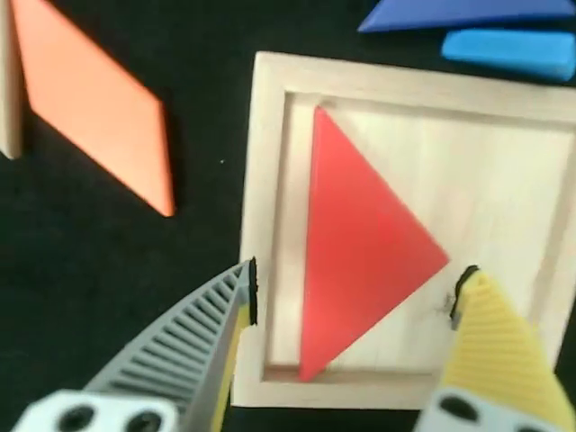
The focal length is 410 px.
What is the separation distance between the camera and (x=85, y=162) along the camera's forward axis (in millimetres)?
125

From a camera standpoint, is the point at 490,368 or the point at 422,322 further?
the point at 422,322

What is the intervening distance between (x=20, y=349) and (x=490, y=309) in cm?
14.6

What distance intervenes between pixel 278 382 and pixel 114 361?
0.08 m

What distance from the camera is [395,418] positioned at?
15.9 cm

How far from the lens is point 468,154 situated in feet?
0.44

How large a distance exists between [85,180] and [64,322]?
5.0 centimetres

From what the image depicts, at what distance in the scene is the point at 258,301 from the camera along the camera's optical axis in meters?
0.14

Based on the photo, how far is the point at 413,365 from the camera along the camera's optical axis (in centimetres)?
15.3

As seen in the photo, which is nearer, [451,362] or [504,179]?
[451,362]

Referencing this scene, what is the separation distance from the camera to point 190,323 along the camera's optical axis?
0.319ft

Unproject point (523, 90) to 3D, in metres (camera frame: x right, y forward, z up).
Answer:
(0.076, 0.128, 0.038)

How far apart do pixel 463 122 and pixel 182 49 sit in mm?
90

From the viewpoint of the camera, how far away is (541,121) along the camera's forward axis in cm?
13.1

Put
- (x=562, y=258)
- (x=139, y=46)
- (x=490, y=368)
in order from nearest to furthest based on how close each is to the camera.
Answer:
(x=490, y=368) < (x=139, y=46) < (x=562, y=258)

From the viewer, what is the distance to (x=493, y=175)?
136 millimetres

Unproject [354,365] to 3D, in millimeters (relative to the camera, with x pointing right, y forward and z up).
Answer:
(28, 151, -57)

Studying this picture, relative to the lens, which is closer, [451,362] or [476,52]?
[451,362]

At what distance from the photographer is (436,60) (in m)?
0.13

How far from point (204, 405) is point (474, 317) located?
0.07 metres

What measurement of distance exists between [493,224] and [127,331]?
0.13 m

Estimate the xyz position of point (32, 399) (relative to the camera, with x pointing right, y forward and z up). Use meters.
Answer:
(-0.086, 0.144, -0.066)

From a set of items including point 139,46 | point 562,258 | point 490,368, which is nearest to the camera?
point 490,368
